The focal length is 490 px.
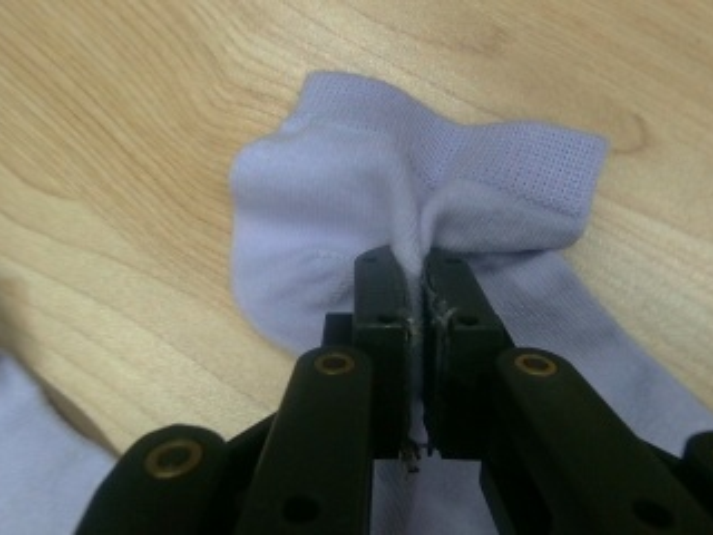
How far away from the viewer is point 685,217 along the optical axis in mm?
111

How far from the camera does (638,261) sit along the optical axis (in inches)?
4.35

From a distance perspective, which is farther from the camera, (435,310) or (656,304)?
(656,304)

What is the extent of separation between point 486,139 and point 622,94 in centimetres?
4.5

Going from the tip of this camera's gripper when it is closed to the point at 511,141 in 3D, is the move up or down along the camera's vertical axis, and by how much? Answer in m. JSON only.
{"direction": "up", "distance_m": 0.031}

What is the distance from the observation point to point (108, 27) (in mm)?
126

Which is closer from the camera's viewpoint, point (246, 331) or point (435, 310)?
point (435, 310)

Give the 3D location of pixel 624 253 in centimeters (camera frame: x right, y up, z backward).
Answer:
(6.2, 0.3, -11.1)

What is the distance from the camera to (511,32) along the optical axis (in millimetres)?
118

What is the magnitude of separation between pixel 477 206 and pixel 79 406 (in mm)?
104

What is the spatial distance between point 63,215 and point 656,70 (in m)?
0.149

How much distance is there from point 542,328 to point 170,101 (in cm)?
10.3

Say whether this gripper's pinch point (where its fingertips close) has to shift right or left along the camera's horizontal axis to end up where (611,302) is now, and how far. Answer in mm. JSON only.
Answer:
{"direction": "right", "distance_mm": 46}

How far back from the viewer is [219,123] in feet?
0.397

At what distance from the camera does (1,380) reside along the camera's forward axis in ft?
0.376

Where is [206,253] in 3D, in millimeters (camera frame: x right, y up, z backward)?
(-36, 4, -118)

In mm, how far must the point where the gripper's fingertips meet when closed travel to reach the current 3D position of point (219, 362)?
45

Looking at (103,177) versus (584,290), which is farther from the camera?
(103,177)

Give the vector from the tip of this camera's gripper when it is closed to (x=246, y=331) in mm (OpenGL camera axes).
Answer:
(-35, -9, -2)

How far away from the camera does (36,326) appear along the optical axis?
11.9cm

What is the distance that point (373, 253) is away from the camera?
9.6 centimetres

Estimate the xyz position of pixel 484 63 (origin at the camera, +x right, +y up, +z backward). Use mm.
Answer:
(31, 50, -118)

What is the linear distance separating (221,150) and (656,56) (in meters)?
0.107

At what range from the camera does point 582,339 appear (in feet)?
0.298
